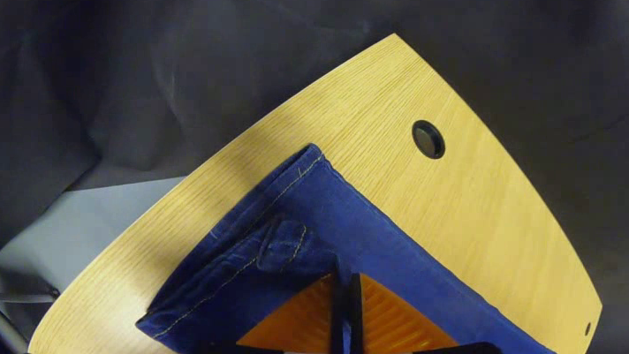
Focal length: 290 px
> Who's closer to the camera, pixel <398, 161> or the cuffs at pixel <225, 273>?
the cuffs at pixel <225, 273>
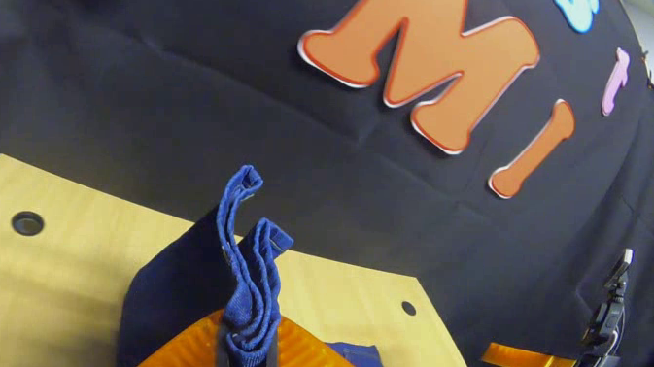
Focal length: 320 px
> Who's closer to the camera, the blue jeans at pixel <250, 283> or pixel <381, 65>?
the blue jeans at pixel <250, 283>
